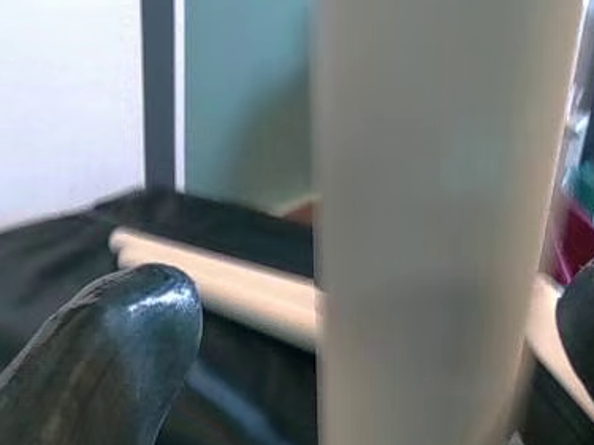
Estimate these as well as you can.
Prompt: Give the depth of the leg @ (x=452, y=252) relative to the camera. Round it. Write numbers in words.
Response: Three inches.

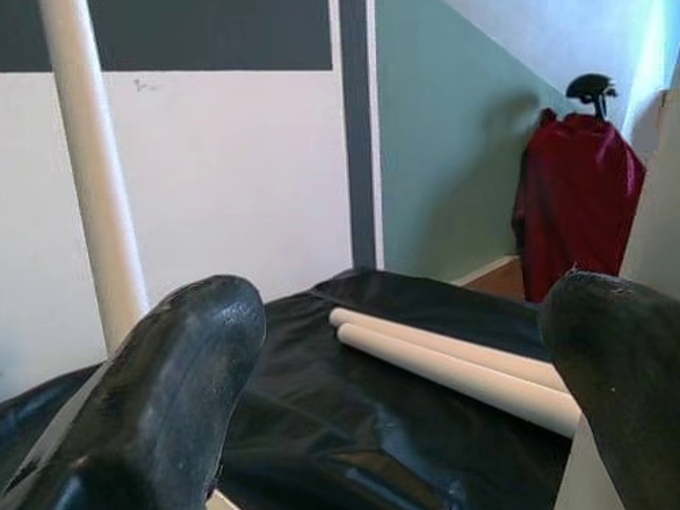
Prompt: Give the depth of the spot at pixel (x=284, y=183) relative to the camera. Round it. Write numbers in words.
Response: Thirty-six inches.

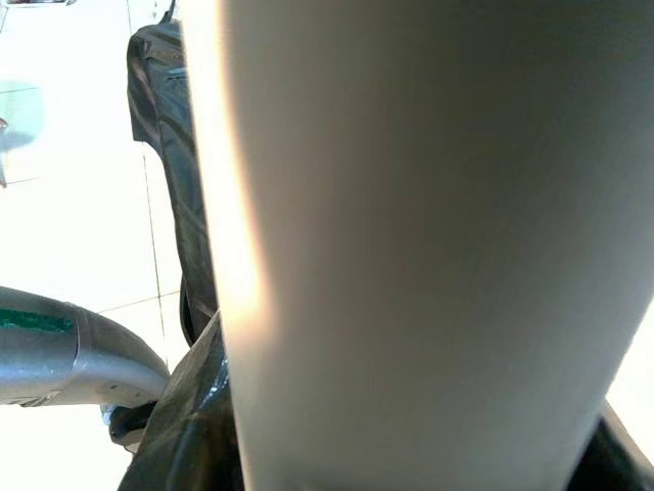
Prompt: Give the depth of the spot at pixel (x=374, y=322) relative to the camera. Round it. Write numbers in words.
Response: Two inches.

